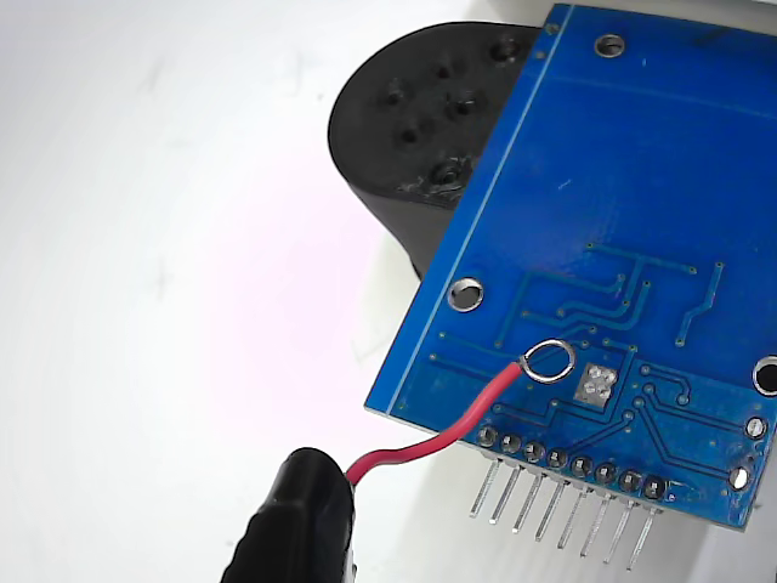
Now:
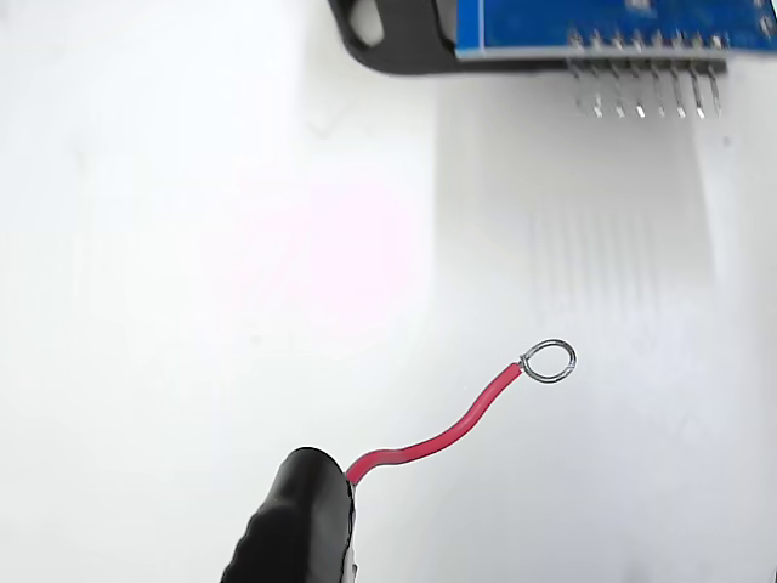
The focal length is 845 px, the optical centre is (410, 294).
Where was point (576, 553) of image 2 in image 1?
out of view
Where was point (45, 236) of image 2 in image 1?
[106, 373]
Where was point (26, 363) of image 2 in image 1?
[64, 481]
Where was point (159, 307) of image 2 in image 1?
[169, 482]
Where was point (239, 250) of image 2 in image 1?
[243, 458]
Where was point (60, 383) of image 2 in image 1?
[83, 510]
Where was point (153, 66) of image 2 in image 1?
[236, 231]
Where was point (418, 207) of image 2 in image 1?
[399, 476]
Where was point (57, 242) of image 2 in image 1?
[113, 384]
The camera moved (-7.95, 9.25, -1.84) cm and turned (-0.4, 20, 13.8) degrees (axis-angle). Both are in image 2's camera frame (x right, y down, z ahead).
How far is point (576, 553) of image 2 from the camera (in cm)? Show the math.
In image 1: out of view, so can't triangulate
Estimated depth ≈ 21.4 cm
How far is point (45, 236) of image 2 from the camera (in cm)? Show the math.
In image 1: (106, 373)
Lens distortion: too large to triangulate
Estimated depth ≈ 27.7 cm
